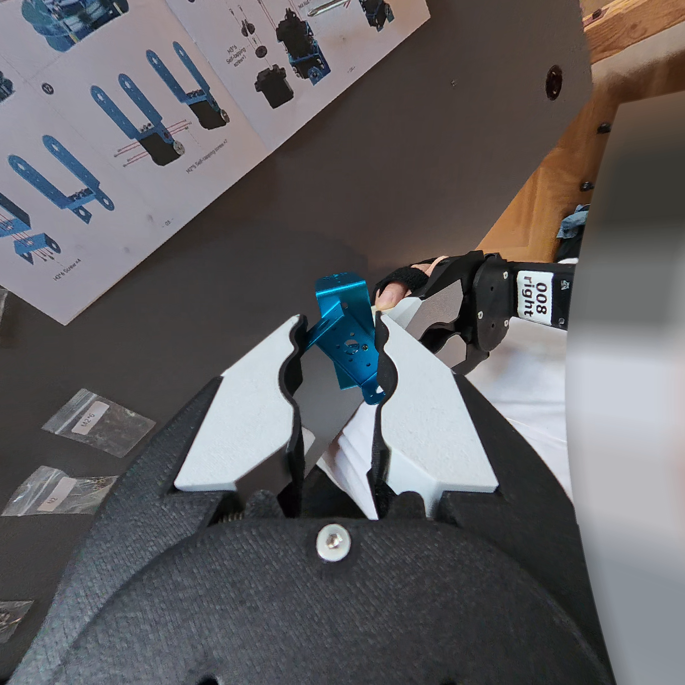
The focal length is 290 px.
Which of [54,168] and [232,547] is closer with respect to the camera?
[232,547]

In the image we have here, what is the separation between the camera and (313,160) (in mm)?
259

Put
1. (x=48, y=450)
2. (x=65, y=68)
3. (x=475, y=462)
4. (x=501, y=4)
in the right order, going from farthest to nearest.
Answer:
(x=501, y=4)
(x=48, y=450)
(x=65, y=68)
(x=475, y=462)

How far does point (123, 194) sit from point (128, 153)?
1.03 inches

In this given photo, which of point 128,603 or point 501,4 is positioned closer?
point 128,603

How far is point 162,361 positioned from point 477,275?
0.26 meters

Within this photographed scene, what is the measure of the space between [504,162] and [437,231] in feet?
0.44

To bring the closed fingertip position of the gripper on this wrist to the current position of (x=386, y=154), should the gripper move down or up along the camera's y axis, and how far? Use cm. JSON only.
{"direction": "up", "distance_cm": 17.5}

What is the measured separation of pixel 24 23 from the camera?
0.16 meters

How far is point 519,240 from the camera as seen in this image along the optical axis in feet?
6.88

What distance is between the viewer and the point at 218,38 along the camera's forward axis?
20.4 cm

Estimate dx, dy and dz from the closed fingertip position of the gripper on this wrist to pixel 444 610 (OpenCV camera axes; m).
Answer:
(0.016, 0.054, -0.110)

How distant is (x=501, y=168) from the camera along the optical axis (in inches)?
14.44

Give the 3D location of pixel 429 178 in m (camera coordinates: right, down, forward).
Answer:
(0.097, -0.183, 0.321)

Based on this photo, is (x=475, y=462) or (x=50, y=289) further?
(x=50, y=289)

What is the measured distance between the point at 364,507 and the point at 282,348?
350mm

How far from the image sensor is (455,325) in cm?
22.6

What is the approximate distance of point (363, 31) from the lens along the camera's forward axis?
0.25 metres

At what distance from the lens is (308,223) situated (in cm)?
27.2

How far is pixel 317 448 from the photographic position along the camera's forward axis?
1.157 ft

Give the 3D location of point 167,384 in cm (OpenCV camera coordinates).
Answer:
(-15.4, 3.6, 25.2)

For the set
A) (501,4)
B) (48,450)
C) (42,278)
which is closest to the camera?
(42,278)

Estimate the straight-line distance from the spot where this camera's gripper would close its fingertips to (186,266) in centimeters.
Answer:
15.9

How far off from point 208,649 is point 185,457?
38 millimetres

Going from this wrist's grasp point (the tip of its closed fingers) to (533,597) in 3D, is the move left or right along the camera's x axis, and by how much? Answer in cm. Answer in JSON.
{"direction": "right", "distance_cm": 3.0}

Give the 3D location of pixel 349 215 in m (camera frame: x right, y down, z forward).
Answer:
(0.007, -0.128, 0.289)

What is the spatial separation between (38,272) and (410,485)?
269 millimetres
